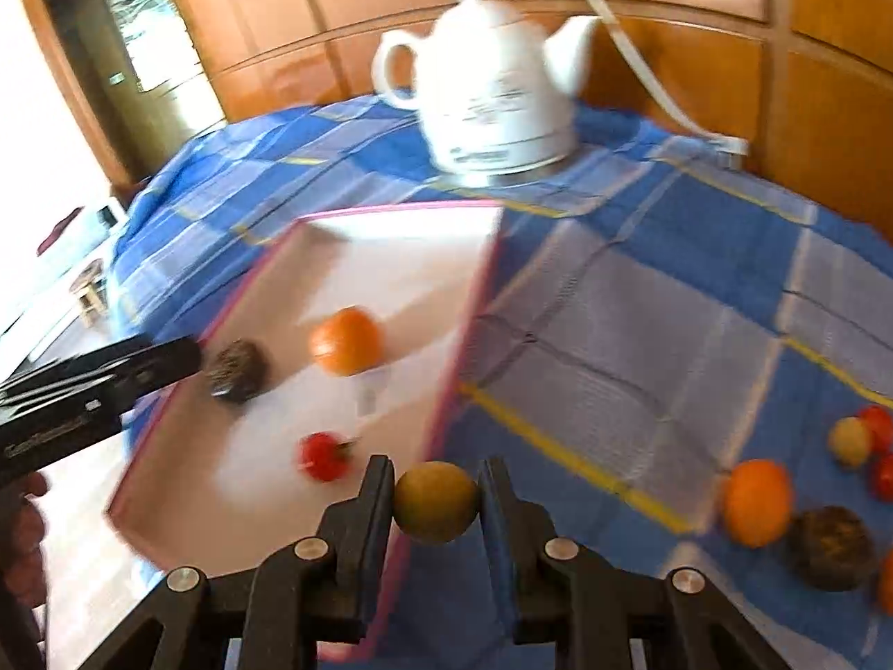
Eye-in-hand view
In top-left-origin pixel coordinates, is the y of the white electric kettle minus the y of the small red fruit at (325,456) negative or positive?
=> Negative
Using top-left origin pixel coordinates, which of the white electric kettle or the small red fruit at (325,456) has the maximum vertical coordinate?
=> The small red fruit
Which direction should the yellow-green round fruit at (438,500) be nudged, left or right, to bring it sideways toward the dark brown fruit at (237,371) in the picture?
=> Left
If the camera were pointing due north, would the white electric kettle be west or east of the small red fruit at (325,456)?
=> East
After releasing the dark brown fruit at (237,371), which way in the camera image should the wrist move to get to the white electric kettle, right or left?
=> Right
